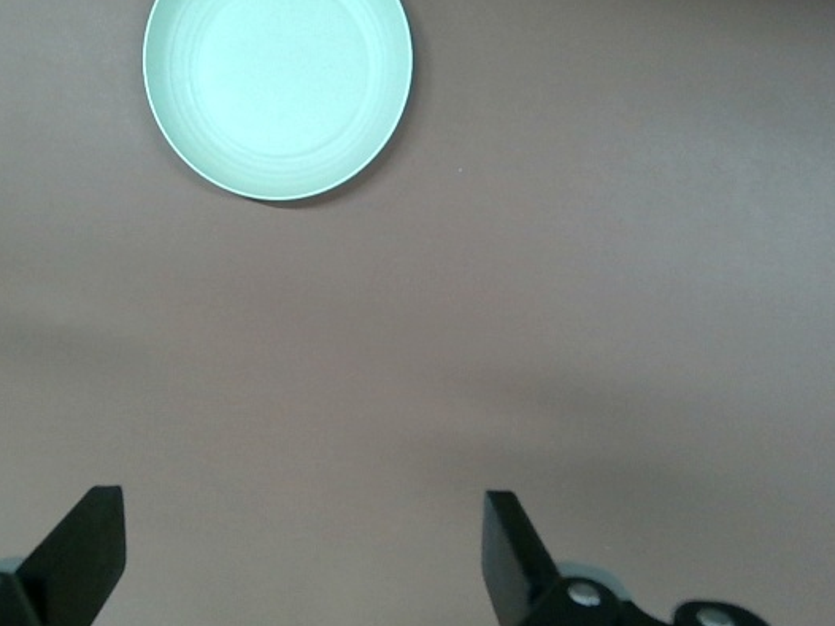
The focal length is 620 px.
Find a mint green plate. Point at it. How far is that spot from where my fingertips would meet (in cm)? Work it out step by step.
Where the fingertips would meet: at (309, 504), depth ≈ 16.4 cm
Mint green plate: at (280, 46), depth ≈ 53.2 cm
Ahead = object depth − fingertip depth = 53.2 − 16.4 = 36.8 cm
Right of the fingertips ≈ -5.0 cm
Down from the fingertips ≈ -26.2 cm
Straight-line distance = √(ahead² + right² + down²) = √(36.8² + (-5.0)² + (-26.2)²) = 45.4 cm
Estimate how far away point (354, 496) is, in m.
0.58
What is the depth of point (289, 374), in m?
0.57
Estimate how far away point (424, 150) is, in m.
0.54
